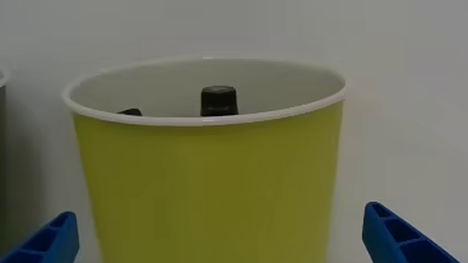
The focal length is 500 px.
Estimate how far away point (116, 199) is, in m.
0.31
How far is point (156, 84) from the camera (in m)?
0.44
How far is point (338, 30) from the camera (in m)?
0.46
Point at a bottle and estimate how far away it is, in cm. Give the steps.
Pixel: (213, 102)
Endpoints: (202, 101), (236, 101)
Size in pixels = 236 - 202 = 34 px
Actual size ~ 2.8 cm
Depth = focal length * actual size / size in pixels = 500 * 2.8 / 34 = 41.2 cm
